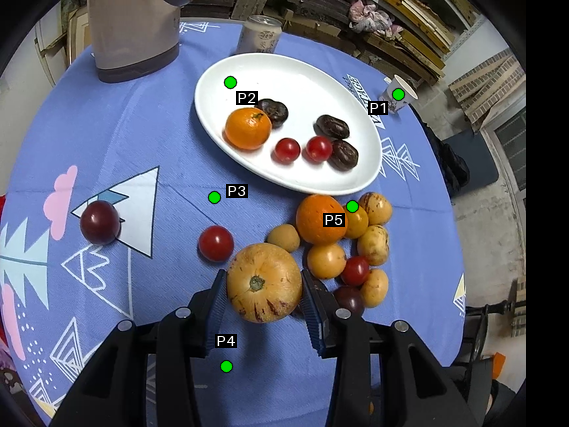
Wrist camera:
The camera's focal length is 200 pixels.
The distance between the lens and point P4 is 15 cm.
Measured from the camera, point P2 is 23 cm away.
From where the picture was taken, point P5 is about 20 cm away.
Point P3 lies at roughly 19 cm from the camera.
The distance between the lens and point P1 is 30 cm.
